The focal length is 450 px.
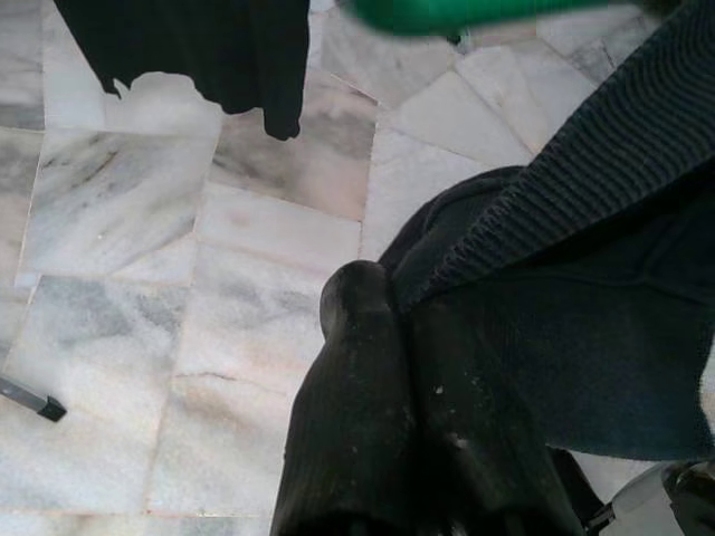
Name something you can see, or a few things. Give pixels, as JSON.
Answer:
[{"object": "green hanger", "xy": [447, 12]}]

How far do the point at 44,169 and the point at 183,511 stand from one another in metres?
0.667

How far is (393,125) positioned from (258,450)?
0.655 m

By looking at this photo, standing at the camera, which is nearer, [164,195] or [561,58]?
[164,195]

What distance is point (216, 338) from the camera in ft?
2.397

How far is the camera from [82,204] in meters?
0.809

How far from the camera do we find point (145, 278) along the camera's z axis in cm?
75.6

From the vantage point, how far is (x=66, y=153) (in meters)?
0.851

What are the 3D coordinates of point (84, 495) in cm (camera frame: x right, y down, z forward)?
(-39.9, 32.9, 65.1)

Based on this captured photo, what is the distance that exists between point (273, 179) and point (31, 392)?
524 mm

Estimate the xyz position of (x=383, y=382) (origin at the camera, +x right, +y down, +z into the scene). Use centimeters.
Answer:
(0.4, 1.5, 5.9)

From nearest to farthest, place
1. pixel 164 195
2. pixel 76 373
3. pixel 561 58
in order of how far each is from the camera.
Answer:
pixel 76 373
pixel 164 195
pixel 561 58

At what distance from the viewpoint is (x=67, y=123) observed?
0.878m

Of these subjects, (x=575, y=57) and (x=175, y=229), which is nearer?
(x=175, y=229)

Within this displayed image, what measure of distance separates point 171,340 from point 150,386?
3.06 inches

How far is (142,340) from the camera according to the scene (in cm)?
72.3

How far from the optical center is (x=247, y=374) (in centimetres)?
72.6

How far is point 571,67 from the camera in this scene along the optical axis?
0.990 meters
